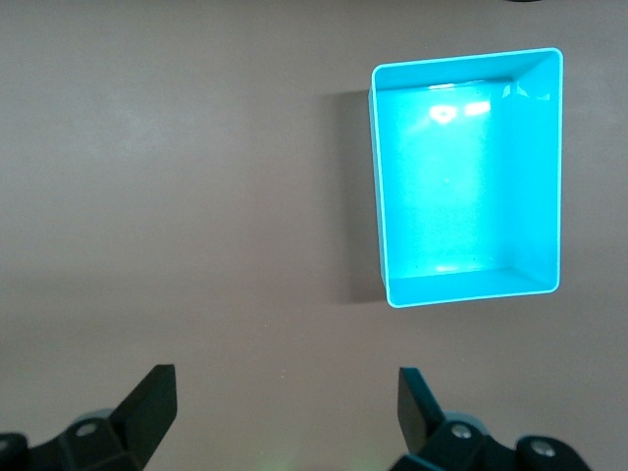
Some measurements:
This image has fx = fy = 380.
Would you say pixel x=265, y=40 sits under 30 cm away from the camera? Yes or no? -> no
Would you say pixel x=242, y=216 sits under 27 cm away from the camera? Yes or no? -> no
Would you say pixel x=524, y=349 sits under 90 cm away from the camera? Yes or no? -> yes
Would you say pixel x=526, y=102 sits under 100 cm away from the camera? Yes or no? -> yes
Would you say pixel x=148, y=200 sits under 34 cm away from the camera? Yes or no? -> no
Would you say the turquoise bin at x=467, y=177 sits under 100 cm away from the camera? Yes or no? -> yes
